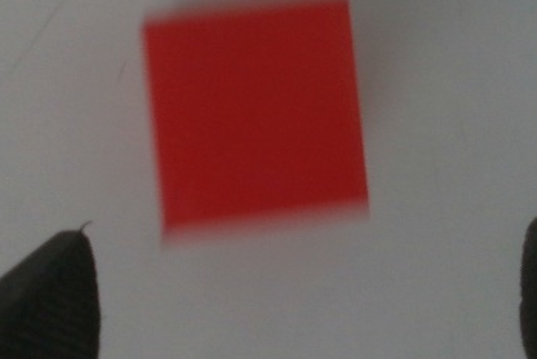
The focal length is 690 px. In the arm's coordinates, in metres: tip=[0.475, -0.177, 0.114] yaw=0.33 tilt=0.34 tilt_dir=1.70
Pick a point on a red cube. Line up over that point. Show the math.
Red cube: at (253, 113)
Going straight down, the gripper lands at: (296, 212)
Error right in the image ≈ -0.009 m
Error up in the image ≈ 0.023 m
Image right, in the arm's axes = (cos(yaw), sin(yaw)) = (cos(0.33), sin(0.33)) = (0.946, 0.324)
Image up, in the arm's axes = (-sin(yaw), cos(yaw)) = (-0.324, 0.946)
Move = error right × image right + error up × image up = -0.009 × (0.946, 0.324) + 0.023 × (-0.324, 0.946) = (-0.016, 0.019) m
Goal = tip + move = (0.475, -0.177) + (-0.016, 0.019) = (0.459, -0.158) m
Distance to move = √((-0.016)² + 0.019²) = 0.025 m
Lined up before the move (within 0.02 m)? 0.025 ≥ 0.02, so no
